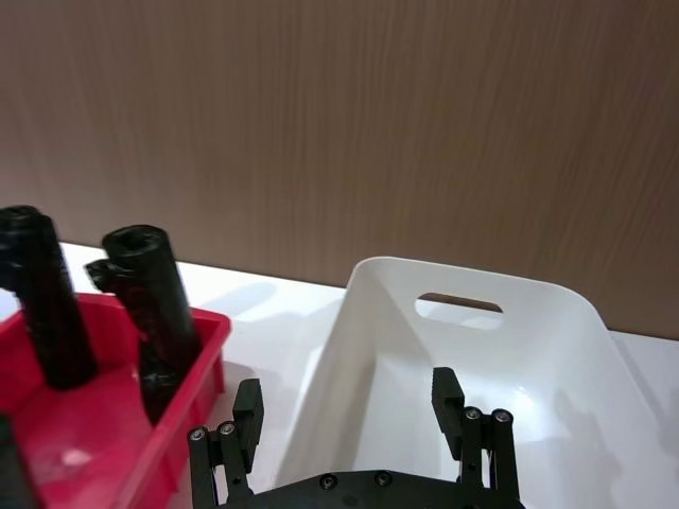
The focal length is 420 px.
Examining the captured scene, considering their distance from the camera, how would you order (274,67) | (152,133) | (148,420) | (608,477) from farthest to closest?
(152,133) → (274,67) → (148,420) → (608,477)

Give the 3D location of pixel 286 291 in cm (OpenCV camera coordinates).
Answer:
(-6.3, 4.5, 52.4)

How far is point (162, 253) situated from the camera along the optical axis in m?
0.27

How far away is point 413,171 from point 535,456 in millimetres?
287

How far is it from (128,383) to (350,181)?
0.976ft

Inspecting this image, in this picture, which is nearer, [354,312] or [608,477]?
[608,477]

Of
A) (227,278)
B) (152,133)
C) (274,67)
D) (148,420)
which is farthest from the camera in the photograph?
(227,278)

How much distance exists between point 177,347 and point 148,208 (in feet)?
0.94

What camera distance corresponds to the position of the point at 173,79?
0.45m

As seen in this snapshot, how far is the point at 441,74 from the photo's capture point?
39.6 cm

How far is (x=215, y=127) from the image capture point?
0.47m

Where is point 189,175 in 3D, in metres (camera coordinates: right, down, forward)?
(-0.178, -0.096, 0.501)

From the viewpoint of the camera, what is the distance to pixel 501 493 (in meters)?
0.12

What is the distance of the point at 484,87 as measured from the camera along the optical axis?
0.39 metres

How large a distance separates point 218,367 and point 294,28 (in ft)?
1.06

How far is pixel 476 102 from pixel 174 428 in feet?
1.24

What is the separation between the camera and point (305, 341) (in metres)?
0.45

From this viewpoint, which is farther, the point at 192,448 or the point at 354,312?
the point at 354,312

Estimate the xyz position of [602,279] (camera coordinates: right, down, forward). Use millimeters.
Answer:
(298, 28, 466)

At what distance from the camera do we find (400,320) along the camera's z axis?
399 millimetres

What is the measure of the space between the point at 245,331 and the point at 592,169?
0.39 m

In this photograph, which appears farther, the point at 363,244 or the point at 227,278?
the point at 227,278

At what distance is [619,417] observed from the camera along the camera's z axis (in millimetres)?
270
